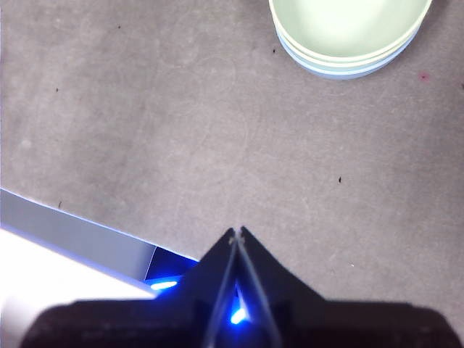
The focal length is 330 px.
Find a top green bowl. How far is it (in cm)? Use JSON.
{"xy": [332, 30], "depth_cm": 36.1}
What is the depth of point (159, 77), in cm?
41.3
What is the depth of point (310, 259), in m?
0.341
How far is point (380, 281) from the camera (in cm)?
32.1
